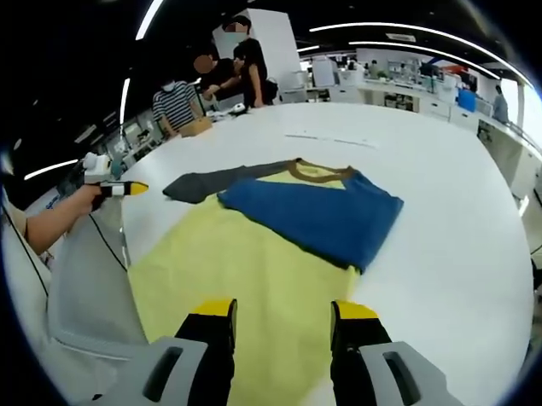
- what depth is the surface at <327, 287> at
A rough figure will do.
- Somewhere near 17 centimeters.
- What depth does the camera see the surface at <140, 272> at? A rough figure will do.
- 25 centimeters, roughly.
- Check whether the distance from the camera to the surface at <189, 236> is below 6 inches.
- No
